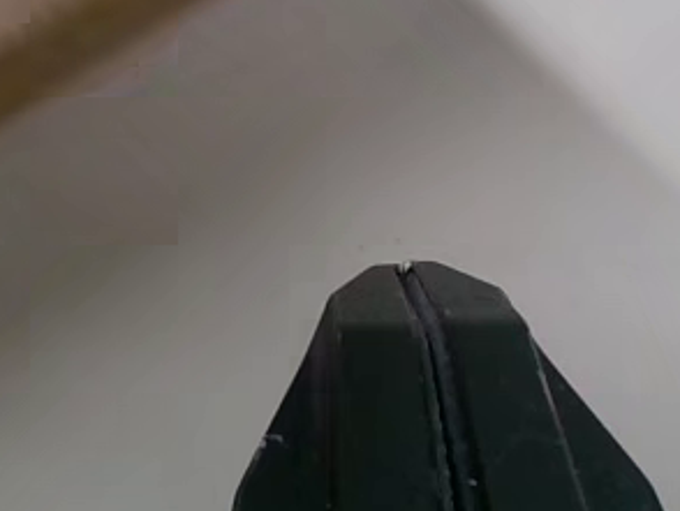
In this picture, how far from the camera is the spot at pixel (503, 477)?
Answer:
2.5 inches
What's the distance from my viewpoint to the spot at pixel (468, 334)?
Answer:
2.9 inches
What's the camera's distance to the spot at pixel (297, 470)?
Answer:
2.6 inches
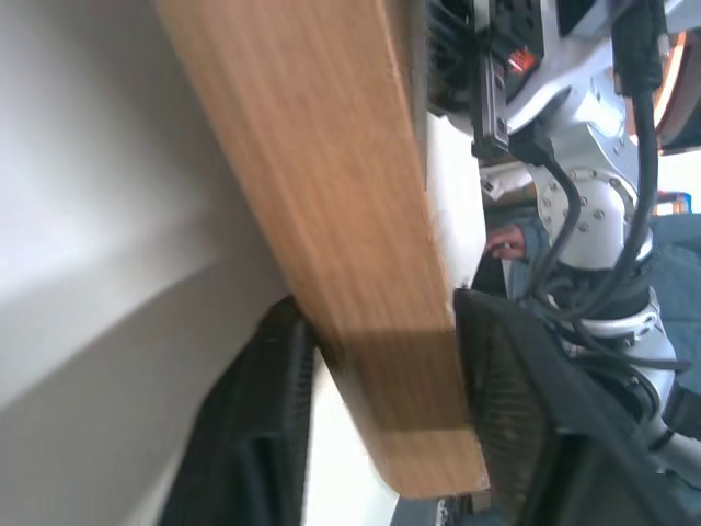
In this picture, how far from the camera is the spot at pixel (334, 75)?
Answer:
2.4 inches
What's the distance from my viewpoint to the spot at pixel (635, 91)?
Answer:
5.7 inches
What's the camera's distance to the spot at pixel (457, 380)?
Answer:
3.2 inches
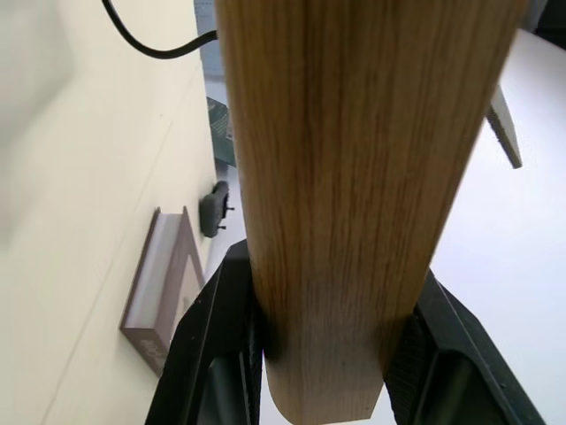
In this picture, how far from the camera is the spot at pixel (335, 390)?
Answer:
3.3 inches
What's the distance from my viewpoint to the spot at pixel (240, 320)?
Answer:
2.5 inches
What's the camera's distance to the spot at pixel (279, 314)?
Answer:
2.5 inches
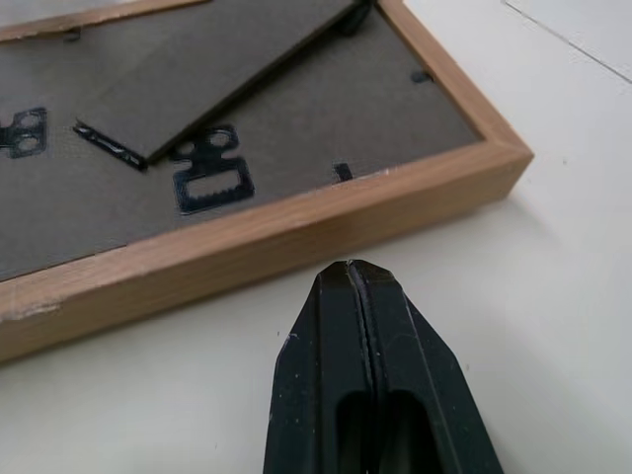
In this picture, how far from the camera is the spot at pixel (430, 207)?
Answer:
4.8 inches
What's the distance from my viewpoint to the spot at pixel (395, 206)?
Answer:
4.6 inches
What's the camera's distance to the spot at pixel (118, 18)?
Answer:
7.0 inches
